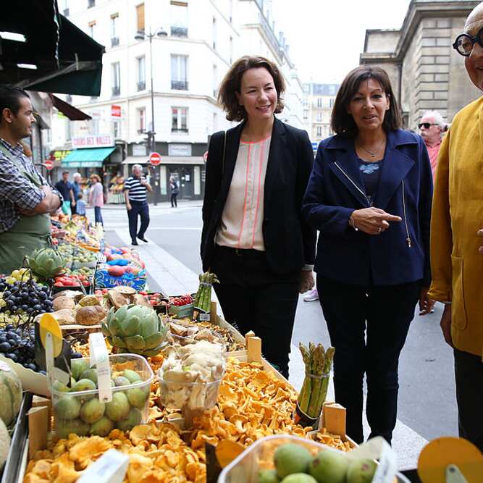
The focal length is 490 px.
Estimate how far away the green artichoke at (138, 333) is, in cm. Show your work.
Endpoints: (102, 330), (166, 330)
Real size ≈ 24.8 cm
Size in the image = 166 − 102 = 64 px
Depth = focal length × real size ÷ size in the image = 490 × 24.8 ÷ 64 = 189.9 cm
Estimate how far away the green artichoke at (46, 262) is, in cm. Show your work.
Endpoints: (25, 264), (66, 264)
Real size ≈ 26.1 cm
Size in the image = 66 − 25 = 41 px
Depth = focal length × real size ÷ size in the image = 490 × 26.1 ÷ 41 = 311.9 cm
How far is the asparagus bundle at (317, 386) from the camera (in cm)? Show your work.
Endpoints: (315, 343), (313, 421)
Real size ≈ 25.5 cm
Size in the image = √((315 − 313)² + (421 − 343)²) = 78 px
Depth = focal length × real size ÷ size in the image = 490 × 25.5 ÷ 78 = 160.2 cm
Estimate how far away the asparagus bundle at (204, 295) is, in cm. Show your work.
Endpoints: (210, 272), (200, 311)
Real size ≈ 23.4 cm
Size in the image = √((210 − 200)² + (311 − 272)²) = 40 px
Depth = focal length × real size ÷ size in the image = 490 × 23.4 ÷ 40 = 286.6 cm
